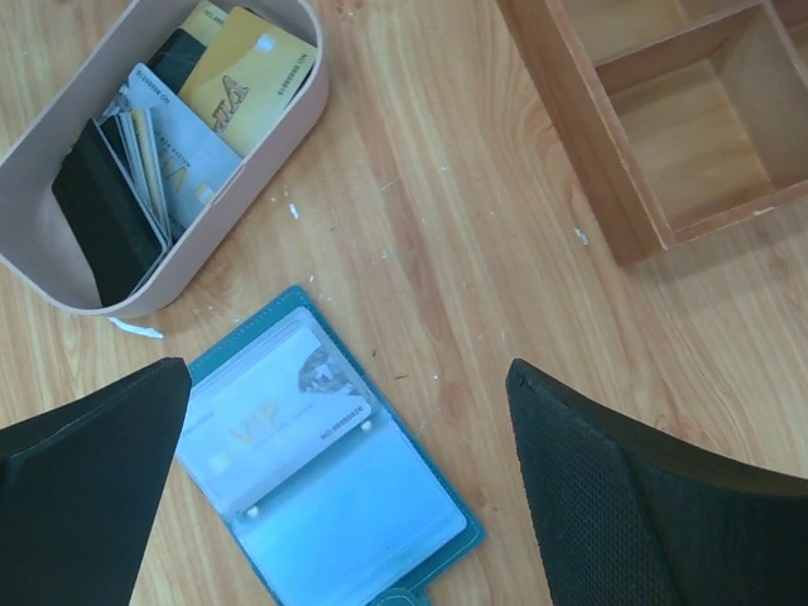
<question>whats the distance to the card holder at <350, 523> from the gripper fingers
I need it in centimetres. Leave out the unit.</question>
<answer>14.5</answer>
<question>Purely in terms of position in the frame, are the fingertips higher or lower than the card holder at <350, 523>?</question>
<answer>higher</answer>
